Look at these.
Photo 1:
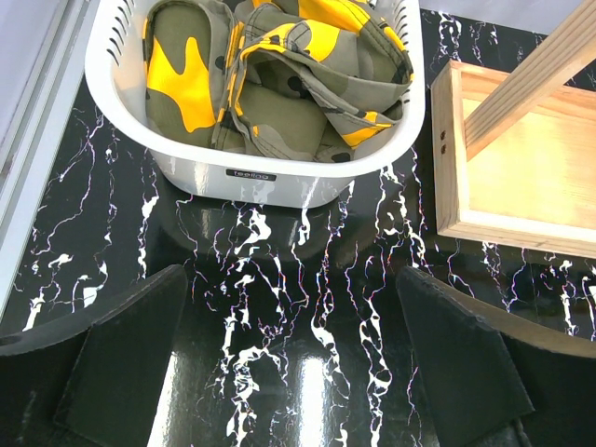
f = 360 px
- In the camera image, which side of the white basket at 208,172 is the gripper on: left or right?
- Right.
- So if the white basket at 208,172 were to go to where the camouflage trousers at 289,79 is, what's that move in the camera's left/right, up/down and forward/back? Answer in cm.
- 7.3 cm right, then 8.6 cm up, then 0.3 cm forward.
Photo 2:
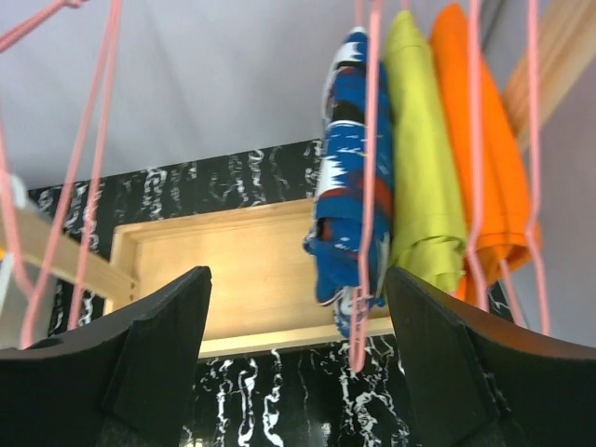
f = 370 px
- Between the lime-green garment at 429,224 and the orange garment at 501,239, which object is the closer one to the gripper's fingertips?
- The lime-green garment.
